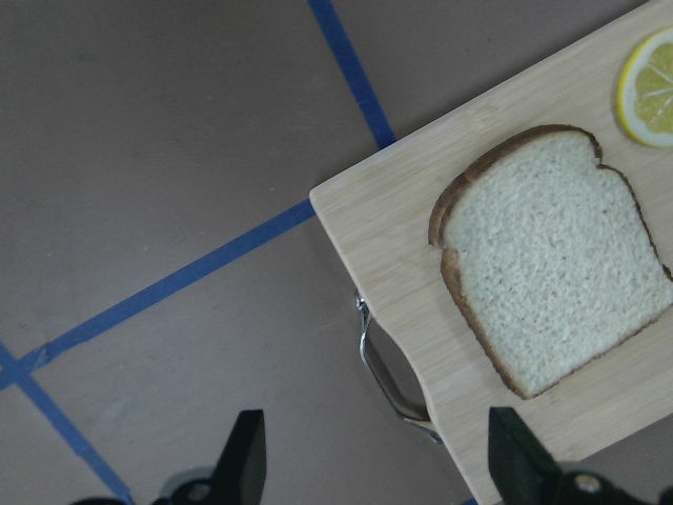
Forward gap along the tool axis between gripper tips and the bread at (554, 276)?

roughly 0.103 metres

left or right for the bread at (554, 276)

right

how far up or down should you move the gripper, in its own frame, to line up on the bread at (554, 276)?

up: 0.034 metres

